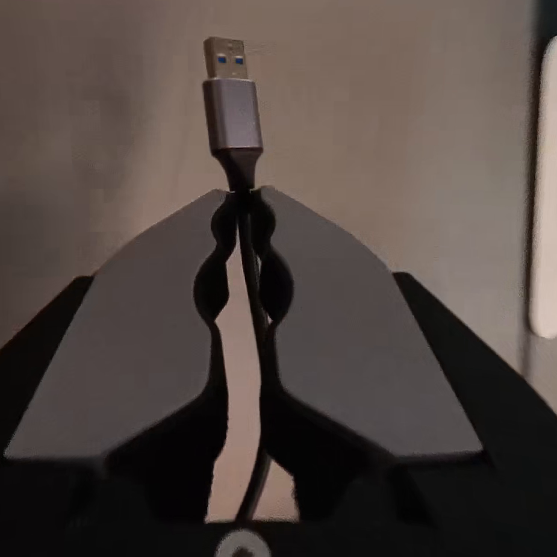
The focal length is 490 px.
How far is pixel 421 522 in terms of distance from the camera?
0.209ft

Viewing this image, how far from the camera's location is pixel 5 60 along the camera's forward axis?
0.438 feet

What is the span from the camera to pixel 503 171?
0.326 metres

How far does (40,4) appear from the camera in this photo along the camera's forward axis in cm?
13.6

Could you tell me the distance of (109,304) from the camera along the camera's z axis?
88mm

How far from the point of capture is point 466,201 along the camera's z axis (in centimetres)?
30.5

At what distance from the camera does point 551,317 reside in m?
0.396
